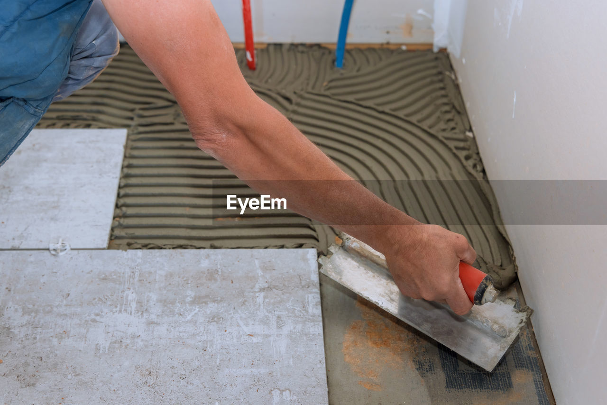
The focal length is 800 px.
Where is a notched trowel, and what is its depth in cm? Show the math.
Position in the image: (431, 316)
Opposite edges: (320, 256), (513, 338)
Size in pixels = √((513 - 320)² + (338 - 256)²) = 210 px
True size ≈ 26.0 cm
Distance from the camera = focal length × true size / size in pixels = 800 × 26.0 / 210 = 99.0 cm
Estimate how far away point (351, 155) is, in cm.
125.9
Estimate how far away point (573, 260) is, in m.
0.94
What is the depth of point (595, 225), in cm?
89.6
